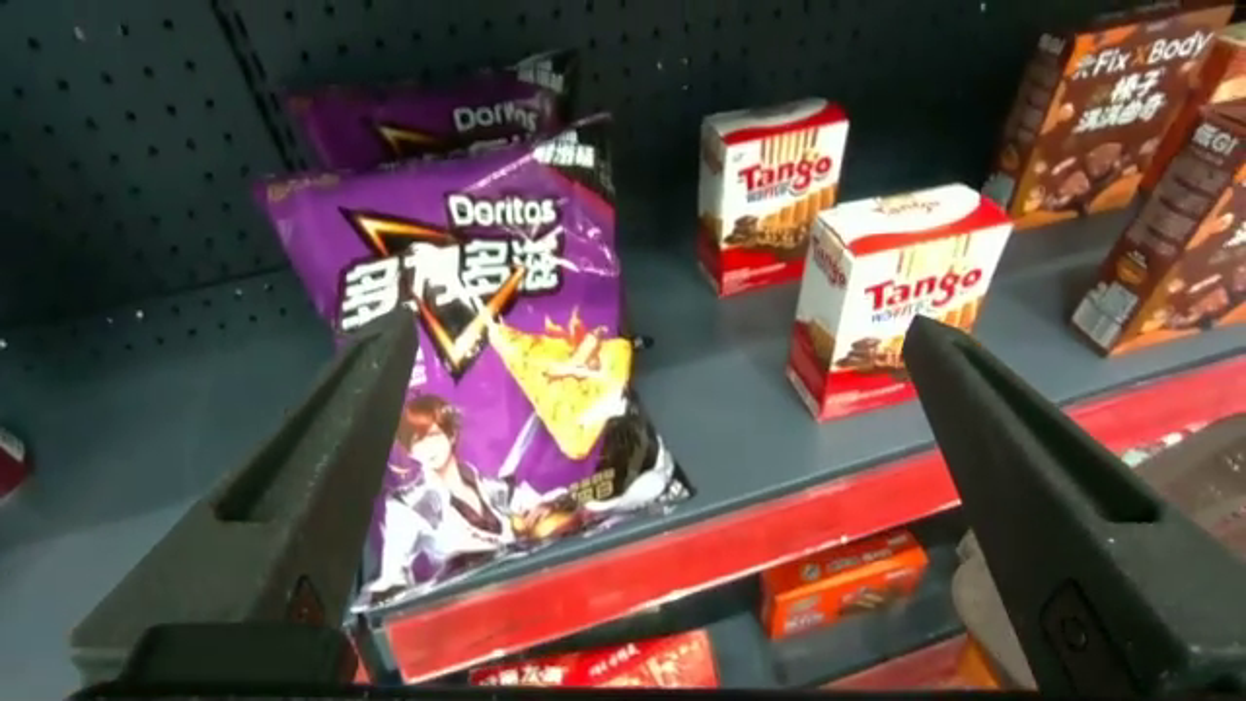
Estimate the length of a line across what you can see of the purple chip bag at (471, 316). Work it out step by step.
Physical span: about 22.3 cm
Edge pixels: (435, 160), (526, 552)
Span in pixels = sqrt((526 - 435)^2 + (552 - 160)^2) = 402 px
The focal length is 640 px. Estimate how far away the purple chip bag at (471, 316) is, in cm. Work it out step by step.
Distance = focal length * physical span / span in pixels = 640 * 22.3 / 402 = 35.5 cm
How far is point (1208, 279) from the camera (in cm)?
43.6
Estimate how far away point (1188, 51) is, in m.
0.504
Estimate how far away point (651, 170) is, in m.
0.557
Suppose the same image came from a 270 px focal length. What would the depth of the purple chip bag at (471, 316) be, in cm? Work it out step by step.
Distance = focal length * physical span / span in pixels = 270 * 22.3 / 402 = 15.0 cm
